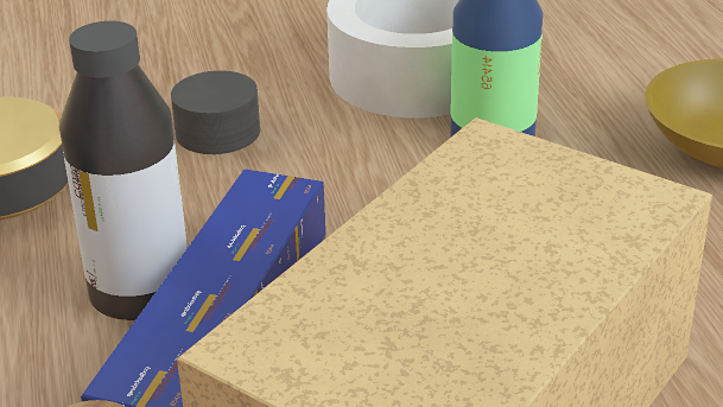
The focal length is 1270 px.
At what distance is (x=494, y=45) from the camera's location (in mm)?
693

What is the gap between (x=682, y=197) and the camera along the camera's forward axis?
53.5cm

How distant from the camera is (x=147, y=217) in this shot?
1.929ft

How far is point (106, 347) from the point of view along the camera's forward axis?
602 millimetres

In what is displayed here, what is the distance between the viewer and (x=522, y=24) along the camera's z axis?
69.0 cm

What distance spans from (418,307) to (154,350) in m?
0.13

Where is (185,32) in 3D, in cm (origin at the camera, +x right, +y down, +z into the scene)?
(-12.2, -11.9, 87.6)

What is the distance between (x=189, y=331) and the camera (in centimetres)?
55.6

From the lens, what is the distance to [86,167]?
0.57 meters

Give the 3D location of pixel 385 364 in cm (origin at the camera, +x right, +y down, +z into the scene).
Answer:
(0.8, 5.7, 45.2)

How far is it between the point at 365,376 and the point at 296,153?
0.31 metres

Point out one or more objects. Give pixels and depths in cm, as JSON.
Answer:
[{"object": "cylinder", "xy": [215, 112], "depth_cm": 72.7}]

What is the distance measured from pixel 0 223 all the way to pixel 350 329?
0.29 meters

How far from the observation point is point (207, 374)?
0.45m

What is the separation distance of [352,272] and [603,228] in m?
0.10
